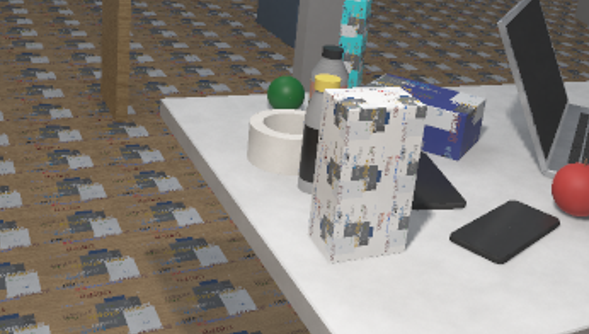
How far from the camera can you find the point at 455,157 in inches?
40.56

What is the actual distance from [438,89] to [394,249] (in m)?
0.393

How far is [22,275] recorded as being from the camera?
71.24 inches

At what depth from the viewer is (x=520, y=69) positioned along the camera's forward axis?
983 mm

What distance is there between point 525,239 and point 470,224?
64 mm

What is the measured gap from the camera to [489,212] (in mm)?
873

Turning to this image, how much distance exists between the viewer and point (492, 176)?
992 millimetres

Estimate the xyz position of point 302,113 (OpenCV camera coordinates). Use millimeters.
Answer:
(13, -72, 1012)

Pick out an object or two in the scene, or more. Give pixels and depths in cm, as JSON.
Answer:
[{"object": "ball", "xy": [285, 92], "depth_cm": 111.0}, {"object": "phone", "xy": [504, 230], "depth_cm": 83.3}, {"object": "box", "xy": [365, 171], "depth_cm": 72.8}]

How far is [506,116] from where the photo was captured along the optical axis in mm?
1229

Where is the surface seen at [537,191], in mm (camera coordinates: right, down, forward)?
(321, 34, 958)

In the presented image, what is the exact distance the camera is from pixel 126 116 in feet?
8.807

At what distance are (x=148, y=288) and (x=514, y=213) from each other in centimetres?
110.5

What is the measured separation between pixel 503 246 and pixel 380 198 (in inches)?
6.27

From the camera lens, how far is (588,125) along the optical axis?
1.191m
